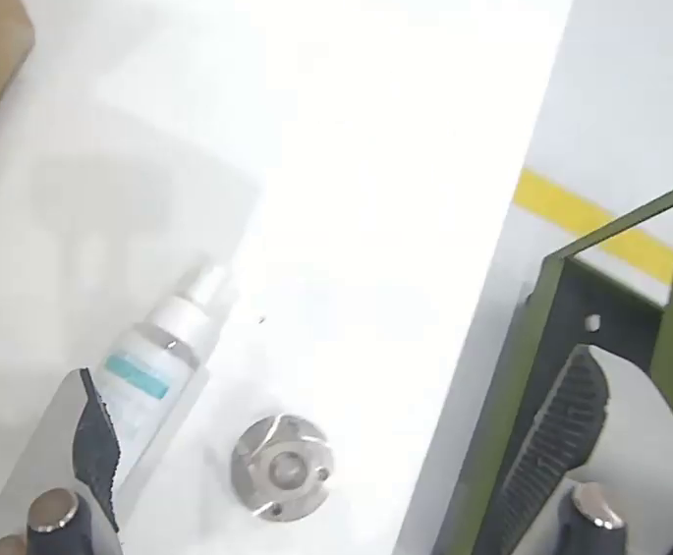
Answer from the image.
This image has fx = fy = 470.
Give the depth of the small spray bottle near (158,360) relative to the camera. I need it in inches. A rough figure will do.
9 in

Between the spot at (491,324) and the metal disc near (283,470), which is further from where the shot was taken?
the spot at (491,324)

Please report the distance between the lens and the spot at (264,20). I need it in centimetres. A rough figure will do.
32 cm

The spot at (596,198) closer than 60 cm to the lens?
no

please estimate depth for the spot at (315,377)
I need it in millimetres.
264 mm

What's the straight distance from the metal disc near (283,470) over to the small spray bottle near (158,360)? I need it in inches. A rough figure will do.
3 in

